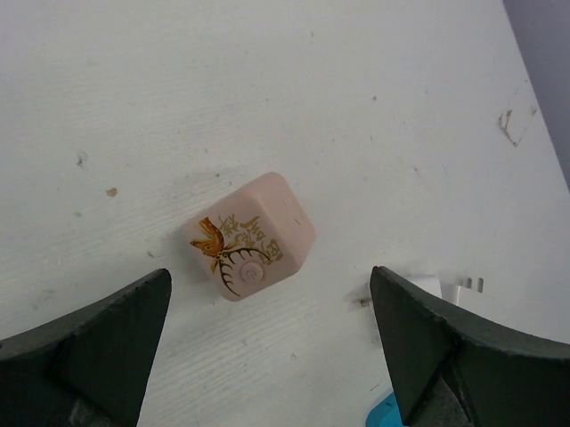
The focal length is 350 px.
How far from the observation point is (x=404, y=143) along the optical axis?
0.344m

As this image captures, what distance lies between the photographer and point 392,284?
4.79 inches

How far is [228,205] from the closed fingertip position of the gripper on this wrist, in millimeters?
57

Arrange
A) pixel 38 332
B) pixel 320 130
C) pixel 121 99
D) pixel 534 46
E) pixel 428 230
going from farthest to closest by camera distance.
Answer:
pixel 534 46, pixel 428 230, pixel 320 130, pixel 121 99, pixel 38 332

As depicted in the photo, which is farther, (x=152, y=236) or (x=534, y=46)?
(x=534, y=46)

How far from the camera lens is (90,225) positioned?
8.48 inches

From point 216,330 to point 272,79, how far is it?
20.2 cm

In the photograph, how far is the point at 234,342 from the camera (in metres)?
0.244

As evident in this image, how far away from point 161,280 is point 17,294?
0.119 m

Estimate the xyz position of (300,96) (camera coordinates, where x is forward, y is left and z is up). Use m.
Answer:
(0.298, -0.008, 0.103)

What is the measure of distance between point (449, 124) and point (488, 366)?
0.366 m

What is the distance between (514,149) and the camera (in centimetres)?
42.8

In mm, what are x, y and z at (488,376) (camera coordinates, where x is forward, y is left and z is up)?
(65, -37, -30)

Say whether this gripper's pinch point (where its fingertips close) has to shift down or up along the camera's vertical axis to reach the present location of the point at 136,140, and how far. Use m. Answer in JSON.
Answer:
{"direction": "up", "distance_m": 0.076}

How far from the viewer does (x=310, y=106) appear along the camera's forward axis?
0.301m

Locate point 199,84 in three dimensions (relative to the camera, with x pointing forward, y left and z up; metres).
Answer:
(0.260, 0.069, 0.099)

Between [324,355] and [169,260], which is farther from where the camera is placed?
[324,355]

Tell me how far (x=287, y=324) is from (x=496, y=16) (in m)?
0.479

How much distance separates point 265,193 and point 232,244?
34 millimetres

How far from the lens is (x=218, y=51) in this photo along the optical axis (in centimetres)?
27.1

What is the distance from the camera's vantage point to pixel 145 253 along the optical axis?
22.7 cm

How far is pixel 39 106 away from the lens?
0.212m

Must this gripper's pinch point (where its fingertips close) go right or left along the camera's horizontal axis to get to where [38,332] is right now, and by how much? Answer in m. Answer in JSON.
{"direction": "left", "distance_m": 0.054}

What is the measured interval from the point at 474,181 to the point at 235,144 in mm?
274

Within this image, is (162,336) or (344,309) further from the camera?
(344,309)

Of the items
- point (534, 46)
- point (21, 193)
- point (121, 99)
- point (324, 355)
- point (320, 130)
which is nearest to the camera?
point (21, 193)

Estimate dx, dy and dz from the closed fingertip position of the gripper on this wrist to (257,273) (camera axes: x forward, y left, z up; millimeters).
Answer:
(45, 10, -7)
